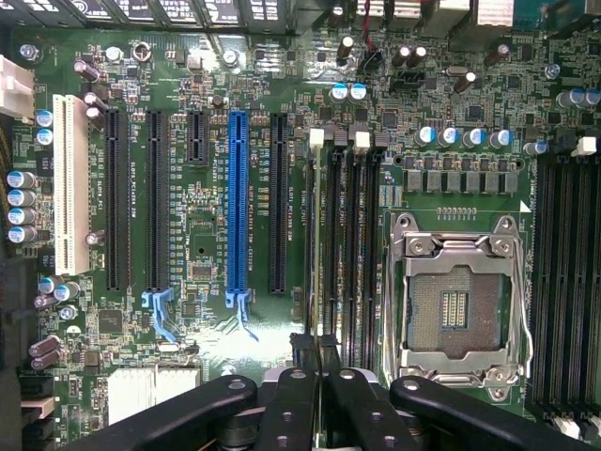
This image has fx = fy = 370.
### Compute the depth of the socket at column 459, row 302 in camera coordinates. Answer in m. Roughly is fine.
0.20 meters

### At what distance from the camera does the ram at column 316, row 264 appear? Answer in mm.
188 millimeters

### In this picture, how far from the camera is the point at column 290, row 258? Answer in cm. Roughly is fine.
20 centimeters

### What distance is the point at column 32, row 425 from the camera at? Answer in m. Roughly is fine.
0.19 meters

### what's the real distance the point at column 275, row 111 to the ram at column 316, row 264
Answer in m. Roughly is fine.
0.08 meters

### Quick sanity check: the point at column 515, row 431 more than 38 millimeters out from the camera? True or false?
true

